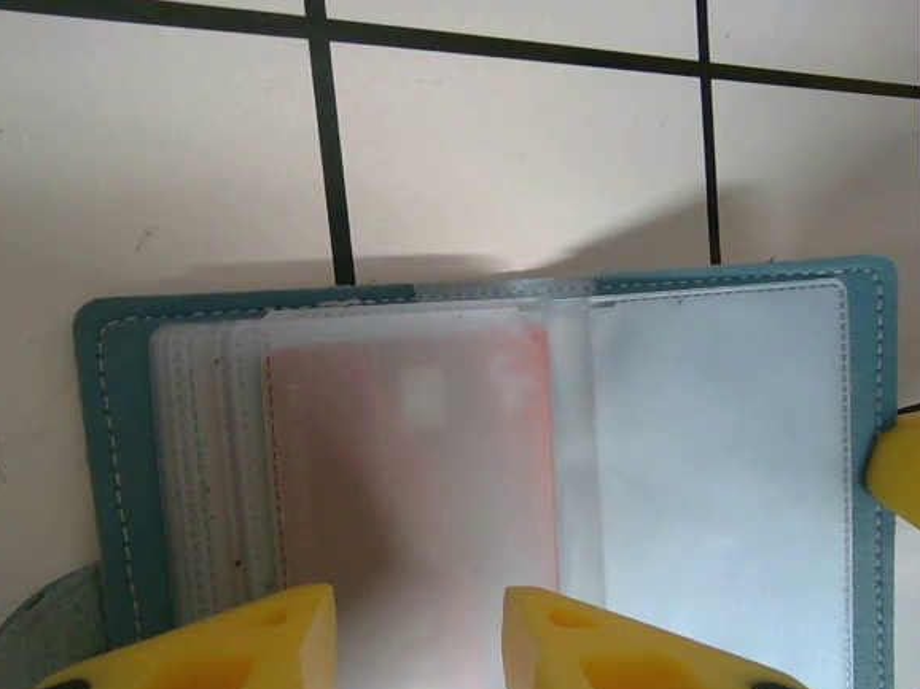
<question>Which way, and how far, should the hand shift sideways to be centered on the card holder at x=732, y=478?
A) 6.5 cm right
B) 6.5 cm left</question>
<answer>A)</answer>
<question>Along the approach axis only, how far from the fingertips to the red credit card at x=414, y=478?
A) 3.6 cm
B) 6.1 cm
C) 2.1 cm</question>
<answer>C)</answer>
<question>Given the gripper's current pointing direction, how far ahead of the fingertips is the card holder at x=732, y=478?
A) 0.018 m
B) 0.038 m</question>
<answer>B)</answer>
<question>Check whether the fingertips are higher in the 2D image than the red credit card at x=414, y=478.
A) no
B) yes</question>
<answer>A)</answer>
